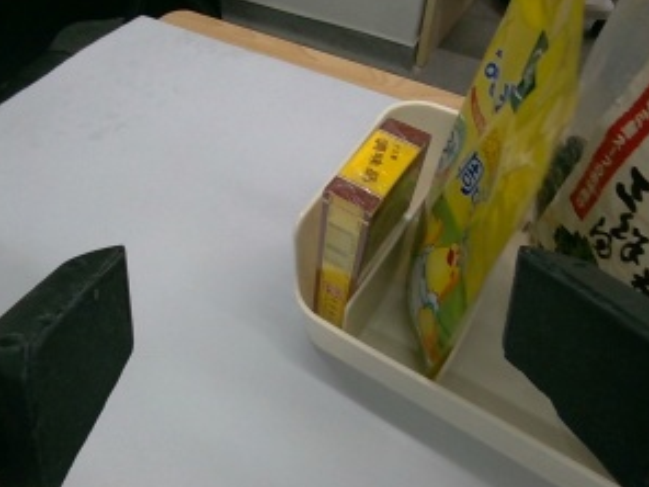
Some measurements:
Q1. Find the depth of the surface at (595, 288). Report lengths in centimeters.
A1. 8.2 centimetres

Q2. What's the distance to the surface at (47, 126) from the camera position? Report lengths in centimeters.
A2. 41.2 centimetres

Q3. how far away is the surface at (476, 196) from the surface at (47, 126)
Report lengths in centimeters.
A3. 39.1 centimetres

Q4. Range to the surface at (615, 170)? Report lengths in centimeters.
A4. 18.5 centimetres

